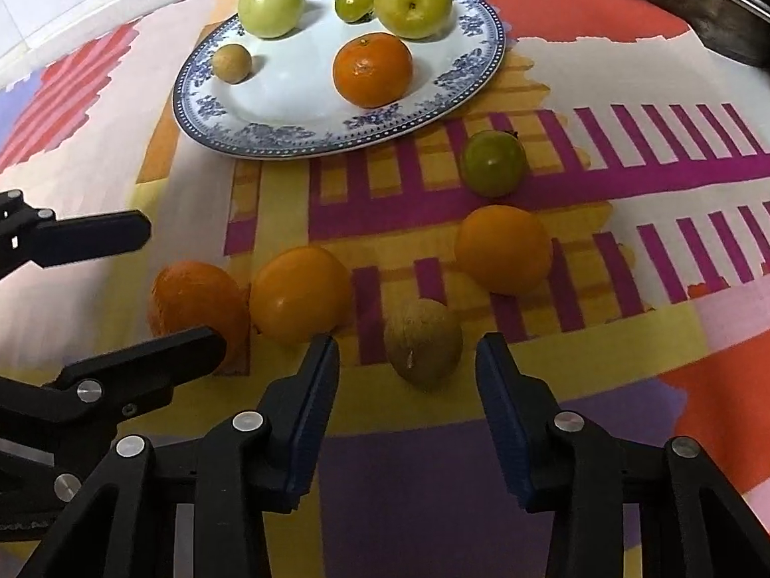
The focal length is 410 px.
Prompt: Considering only width, is the small brown round fruit near <425, 342> narrow enough to pass between fingers opened to 11 mm? (Y/N)
Response: N.

Prompt: The plate near <288, 111> is the target. Which way does the small brown round fruit near <425, 342> have to move in the image to reach it, right or left?
Response: Left.

Prompt: in the image, relative to the green fruit near <495, 168>, is the plate near <288, 111> left or right?
Response: Left.

Prompt: The plate near <288, 111> is the target. Does the small brown round fruit near <425, 342> need to go farther from the camera or closer to it to reach it? Answer with one word.
Response: Farther.

Prompt: Going by the picture alone, is the small brown round fruit near <425, 342> up or down from the plate near <288, 111>? One word.
Response: Down.

Prompt: To be placed on the small brown round fruit near <425, 342>, does the green fruit near <495, 168> have to go down or up in the frame?
Response: Down.

